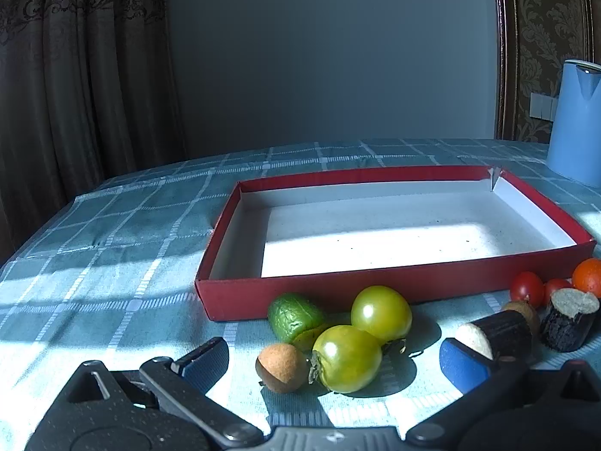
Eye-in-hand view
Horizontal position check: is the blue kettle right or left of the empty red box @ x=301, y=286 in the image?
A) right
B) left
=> A
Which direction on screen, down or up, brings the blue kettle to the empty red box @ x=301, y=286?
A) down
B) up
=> A
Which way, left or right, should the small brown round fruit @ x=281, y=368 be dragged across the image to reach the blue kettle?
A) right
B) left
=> A
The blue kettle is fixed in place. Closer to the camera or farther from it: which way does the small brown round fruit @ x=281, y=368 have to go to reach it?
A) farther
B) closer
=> A
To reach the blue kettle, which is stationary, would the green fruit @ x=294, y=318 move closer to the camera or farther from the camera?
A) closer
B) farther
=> B
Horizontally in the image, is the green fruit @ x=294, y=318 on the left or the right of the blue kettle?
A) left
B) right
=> A
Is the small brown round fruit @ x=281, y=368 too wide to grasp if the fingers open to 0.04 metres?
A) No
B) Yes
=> A
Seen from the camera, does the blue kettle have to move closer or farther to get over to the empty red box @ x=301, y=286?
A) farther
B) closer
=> B
